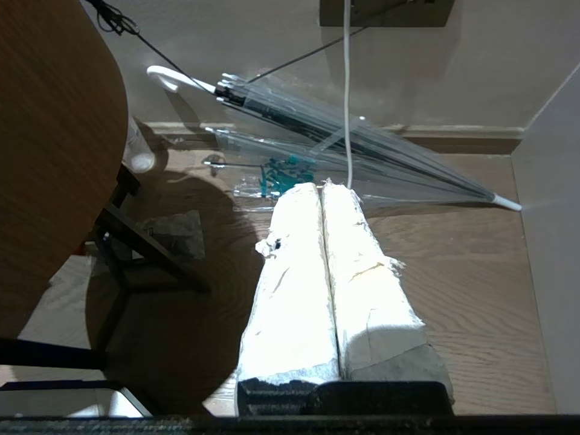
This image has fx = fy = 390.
**Question:** Need depth of the wood floor @ (471, 302) from the camera. Use a full sentence.
**Answer:** From the viewpoint of this photo, the wood floor @ (471, 302) is 0.723 m away.

**Question:** Tell me the distance from the viewpoint to pixel (39, 109). Use a full sentence.
**Answer:** Pixel (39, 109) has a depth from the camera of 0.240 m.

**Question:** Tell me: pixel (372, 292) or pixel (225, 25), which is nearer the camera? Use a full sentence.
**Answer:** Of pixel (372, 292) and pixel (225, 25), the shallower in depth is pixel (372, 292).

**Question:** Is pixel (217, 322) nearer to the camera than pixel (259, 29), or the other way round? Use a full sentence.
**Answer:** Pixel (259, 29) and pixel (217, 322) differ in depth, and the closer of them is pixel (259, 29).

**Question:** Depth reading at pixel (93, 335)? Use a full sentence.
**Answer:** Pixel (93, 335) appears at a camera distance of 0.734 m.

**Question:** Depth estimate for pixel (67, 52), please. Use a full sentence.
**Answer:** The distance between the lens and pixel (67, 52) is 0.263 m.

